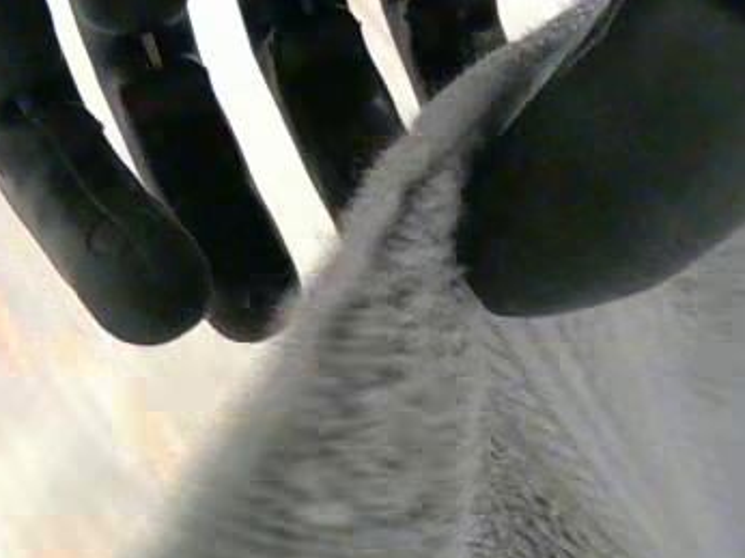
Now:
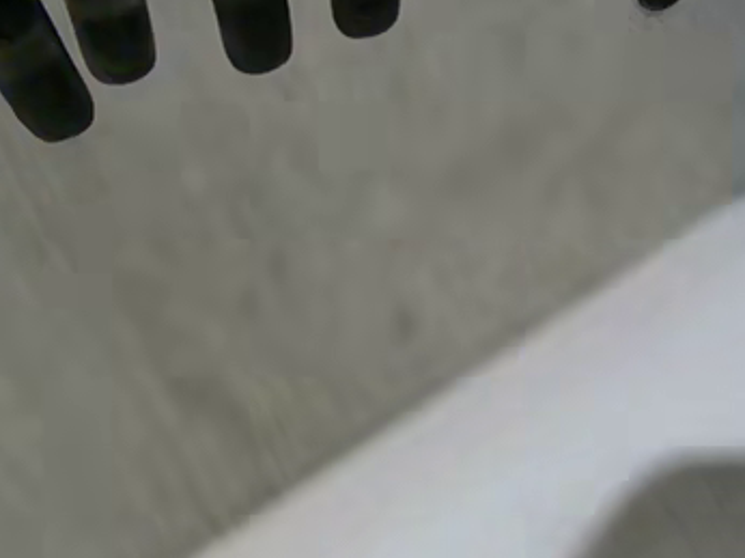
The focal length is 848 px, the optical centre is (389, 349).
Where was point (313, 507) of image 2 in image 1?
out of view
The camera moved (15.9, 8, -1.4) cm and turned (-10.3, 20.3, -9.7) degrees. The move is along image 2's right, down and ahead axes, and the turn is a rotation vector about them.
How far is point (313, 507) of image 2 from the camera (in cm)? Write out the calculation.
In image 1: out of view, so can't triangulate
Depth by eye ~ 59.0 cm
